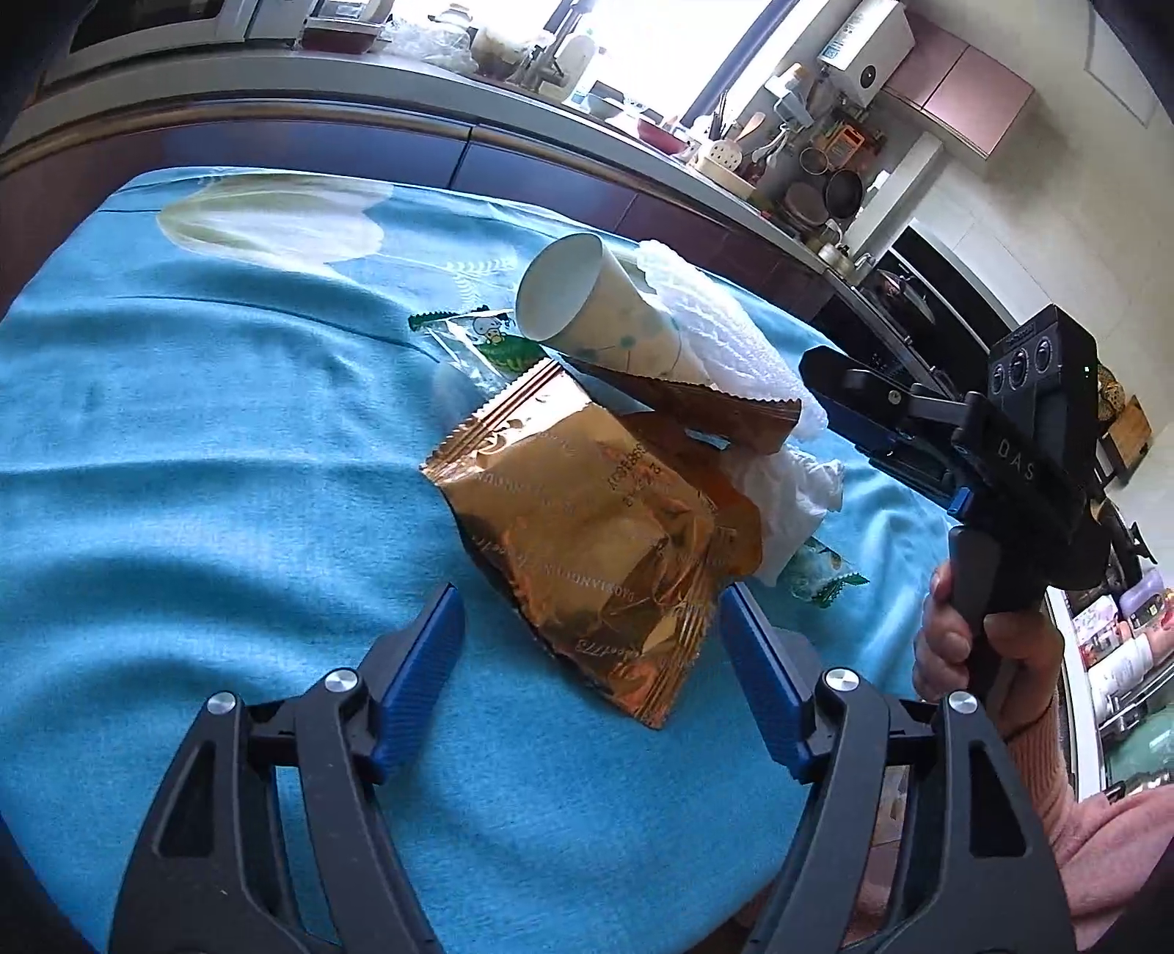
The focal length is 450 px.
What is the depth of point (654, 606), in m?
0.133
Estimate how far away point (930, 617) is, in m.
0.161
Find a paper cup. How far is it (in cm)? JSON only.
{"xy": [580, 303], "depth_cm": 16.6}
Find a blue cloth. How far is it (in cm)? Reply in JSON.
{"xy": [221, 415], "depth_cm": 11.1}
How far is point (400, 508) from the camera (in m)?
0.130
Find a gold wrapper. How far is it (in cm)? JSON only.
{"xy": [613, 555], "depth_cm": 12.7}
